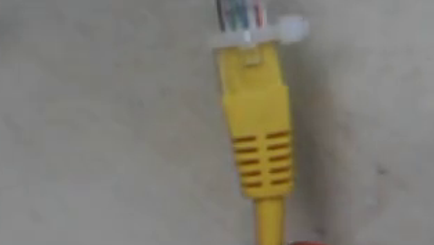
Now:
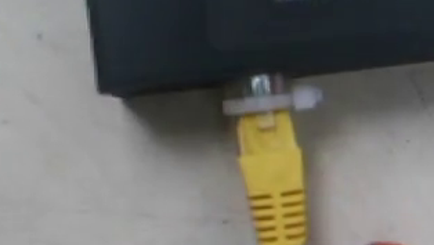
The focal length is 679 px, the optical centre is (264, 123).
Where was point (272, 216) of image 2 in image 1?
moved
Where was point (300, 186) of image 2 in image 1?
moved
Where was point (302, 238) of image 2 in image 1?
moved
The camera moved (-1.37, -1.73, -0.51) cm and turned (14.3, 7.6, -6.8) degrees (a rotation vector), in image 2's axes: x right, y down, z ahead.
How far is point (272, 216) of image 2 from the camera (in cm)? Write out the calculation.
Match in image 1: it moved, so can't triangulate
Depth by eye ≈ 12.5 cm
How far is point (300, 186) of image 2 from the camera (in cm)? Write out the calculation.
Match in image 1: it moved, so can't triangulate
Depth by eye ≈ 12.4 cm
